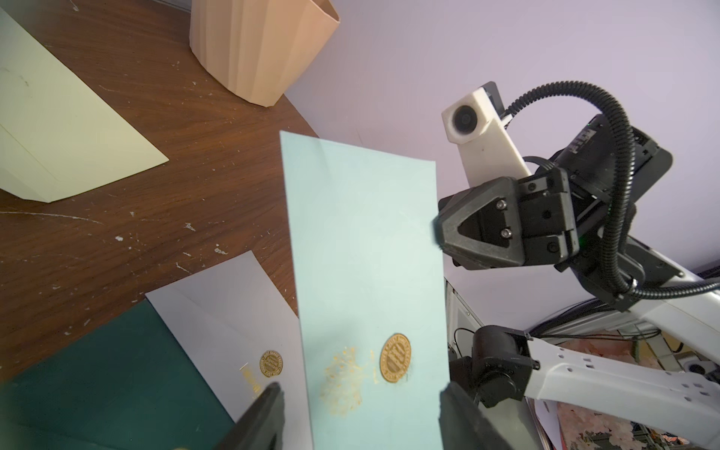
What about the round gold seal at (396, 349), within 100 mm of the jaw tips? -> yes
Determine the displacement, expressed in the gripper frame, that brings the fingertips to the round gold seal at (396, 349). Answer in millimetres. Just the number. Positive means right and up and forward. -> (+21, -30, +44)
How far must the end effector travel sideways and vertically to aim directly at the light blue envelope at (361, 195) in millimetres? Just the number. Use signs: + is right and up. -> (+0, +49)
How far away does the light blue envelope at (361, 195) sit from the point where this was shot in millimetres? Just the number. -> 133
